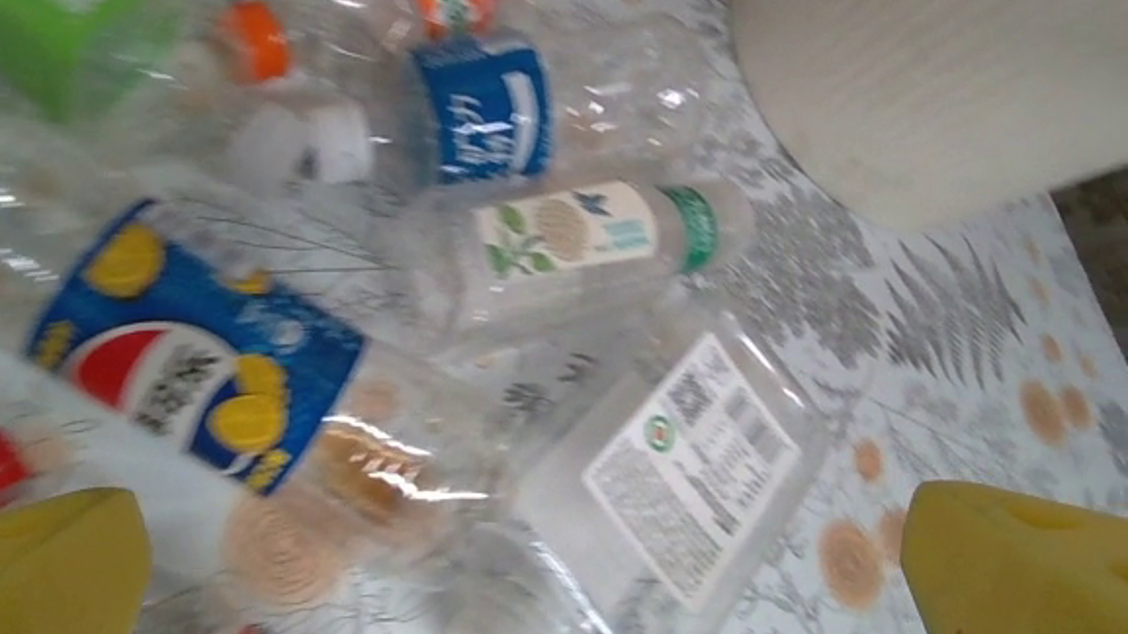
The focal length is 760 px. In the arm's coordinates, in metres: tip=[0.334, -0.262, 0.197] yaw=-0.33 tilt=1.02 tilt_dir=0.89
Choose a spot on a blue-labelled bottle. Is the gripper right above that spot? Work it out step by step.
Blue-labelled bottle: at (479, 108)
Going straight down, the gripper lands at: (241, 589)
Offset right in the image ~ 0.050 m
Offset up in the image ~ 0.158 m
Image right, in the arm's axes = (cos(yaw), sin(yaw)) = (cos(-0.33), sin(-0.33)) = (0.946, -0.324)
Image up, in the arm's axes = (-sin(yaw), cos(yaw)) = (0.324, 0.946)
Move = offset right * image right + offset up * image up = 0.050 * (0.946, -0.324) + 0.158 * (0.324, 0.946) = (0.098, 0.133) m
Goal = tip + move = (0.334, -0.262) + (0.098, 0.133) = (0.432, -0.129) m
Length of the move = sqrt(0.098**2 + 0.133**2) = 0.165 m
Lined up (within 0.02 m)? 0.165 >= 0.02, so no
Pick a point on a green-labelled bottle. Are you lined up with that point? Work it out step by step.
Green-labelled bottle: at (63, 16)
Going straight down, the gripper lands at: (241, 589)
Offset right in the image ~ -0.083 m
Offset up in the image ~ 0.148 m
Image right, in the arm's axes = (cos(yaw), sin(yaw)) = (cos(-0.33), sin(-0.33)) = (0.946, -0.324)
Image up, in the arm's axes = (-sin(yaw), cos(yaw)) = (0.324, 0.946)
Move = offset right * image right + offset up * image up = -0.083 * (0.946, -0.324) + 0.148 * (0.324, 0.946) = (-0.031, 0.167) m
Goal = tip + move = (0.334, -0.262) + (-0.031, 0.167) = (0.303, -0.095) m
Length of the move = sqrt((-0.031)**2 + 0.167**2) = 0.170 m
Lined up (within 0.02 m)? 0.170 >= 0.02, so no
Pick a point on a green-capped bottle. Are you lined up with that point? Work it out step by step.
Green-capped bottle: at (571, 241)
Going straight down, the gripper lands at: (241, 589)
Offset right in the image ~ 0.085 m
Offset up in the image ~ 0.112 m
Image right, in the arm's axes = (cos(yaw), sin(yaw)) = (cos(-0.33), sin(-0.33)) = (0.946, -0.324)
Image up, in the arm's axes = (-sin(yaw), cos(yaw)) = (0.324, 0.946)
Move = offset right * image right + offset up * image up = 0.085 * (0.946, -0.324) + 0.112 * (0.324, 0.946) = (0.117, 0.078) m
Goal = tip + move = (0.334, -0.262) + (0.117, 0.078) = (0.451, -0.184) m
Length of the move = sqrt(0.117**2 + 0.078**2) = 0.141 m
Lined up (within 0.02 m)? 0.141 >= 0.02, so no
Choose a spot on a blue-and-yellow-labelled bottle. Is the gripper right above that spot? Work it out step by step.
Blue-and-yellow-labelled bottle: at (192, 359)
Going straight down, the gripper lands at: (241, 589)
Offset right in the image ~ -0.032 m
Offset up in the image ~ 0.053 m
Image right, in the arm's axes = (cos(yaw), sin(yaw)) = (cos(-0.33), sin(-0.33)) = (0.946, -0.324)
Image up, in the arm's axes = (-sin(yaw), cos(yaw)) = (0.324, 0.946)
Move = offset right * image right + offset up * image up = -0.032 * (0.946, -0.324) + 0.053 * (0.324, 0.946) = (-0.013, 0.061) m
Goal = tip + move = (0.334, -0.262) + (-0.013, 0.061) = (0.321, -0.201) m
Length of the move = sqrt((-0.013)**2 + 0.061**2) = 0.062 m
Lined up (within 0.02 m)? 0.062 >= 0.02, so no
